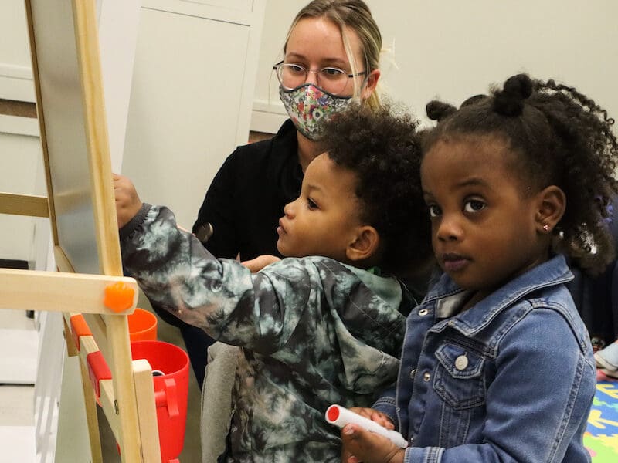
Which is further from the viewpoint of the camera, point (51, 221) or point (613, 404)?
point (613, 404)

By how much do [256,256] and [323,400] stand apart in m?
0.61

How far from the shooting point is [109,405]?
669 mm

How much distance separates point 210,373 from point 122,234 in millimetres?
371

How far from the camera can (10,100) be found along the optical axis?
288 cm

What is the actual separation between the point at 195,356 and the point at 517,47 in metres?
2.60

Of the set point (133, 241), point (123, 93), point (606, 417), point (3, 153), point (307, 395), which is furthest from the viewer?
point (3, 153)

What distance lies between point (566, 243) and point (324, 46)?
0.76 metres

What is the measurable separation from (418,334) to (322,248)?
7.0 inches

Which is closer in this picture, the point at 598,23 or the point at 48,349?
the point at 48,349

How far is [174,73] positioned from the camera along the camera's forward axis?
6.42ft

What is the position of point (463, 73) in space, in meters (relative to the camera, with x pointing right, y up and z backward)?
(0.73, 0.75, -3.29)

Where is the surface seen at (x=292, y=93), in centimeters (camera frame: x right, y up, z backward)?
(-3, 29, -145)

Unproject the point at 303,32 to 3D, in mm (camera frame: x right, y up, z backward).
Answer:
(-12, 421, -1463)

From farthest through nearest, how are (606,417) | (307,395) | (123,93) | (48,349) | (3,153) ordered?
1. (3,153)
2. (606,417)
3. (48,349)
4. (123,93)
5. (307,395)

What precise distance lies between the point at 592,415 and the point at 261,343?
1.99 meters

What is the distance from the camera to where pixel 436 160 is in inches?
31.9

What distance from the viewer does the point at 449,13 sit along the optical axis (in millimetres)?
3212

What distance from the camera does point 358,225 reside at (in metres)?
0.95

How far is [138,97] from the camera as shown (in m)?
1.95

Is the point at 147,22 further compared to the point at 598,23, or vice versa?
the point at 598,23

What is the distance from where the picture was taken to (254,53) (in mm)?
1981

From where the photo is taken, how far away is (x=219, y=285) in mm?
733
